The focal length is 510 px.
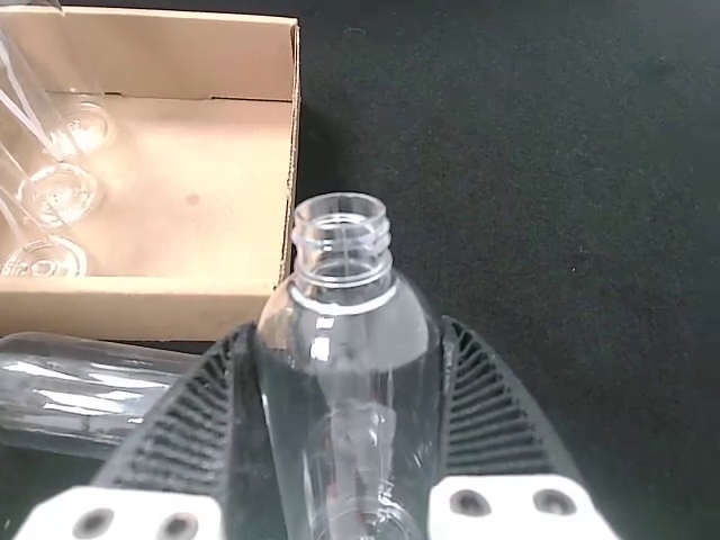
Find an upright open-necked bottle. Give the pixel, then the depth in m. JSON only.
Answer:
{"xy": [343, 326], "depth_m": 0.108}

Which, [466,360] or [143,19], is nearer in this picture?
[466,360]

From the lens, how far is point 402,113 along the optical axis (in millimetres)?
291

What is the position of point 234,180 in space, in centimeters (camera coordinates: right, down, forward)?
(-6.2, -4.4, 26.5)

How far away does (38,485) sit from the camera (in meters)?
0.197

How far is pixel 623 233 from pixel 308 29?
0.221m

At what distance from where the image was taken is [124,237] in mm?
248

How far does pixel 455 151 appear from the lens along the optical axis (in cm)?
27.9

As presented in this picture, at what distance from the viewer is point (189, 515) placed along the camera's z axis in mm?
76

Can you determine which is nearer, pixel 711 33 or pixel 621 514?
pixel 621 514

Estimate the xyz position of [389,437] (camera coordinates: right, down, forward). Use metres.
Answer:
(0.008, 0.038, 0.113)

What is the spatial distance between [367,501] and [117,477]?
0.057 meters

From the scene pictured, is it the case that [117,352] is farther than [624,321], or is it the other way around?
[624,321]

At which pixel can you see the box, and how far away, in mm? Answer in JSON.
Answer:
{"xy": [170, 169], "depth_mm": 268}

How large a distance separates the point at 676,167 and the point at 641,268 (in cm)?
7.1

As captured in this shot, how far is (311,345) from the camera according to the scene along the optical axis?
0.108m

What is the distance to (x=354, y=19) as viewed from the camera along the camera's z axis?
32.8cm

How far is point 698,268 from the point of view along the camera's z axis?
0.247 metres

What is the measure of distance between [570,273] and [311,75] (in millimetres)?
184
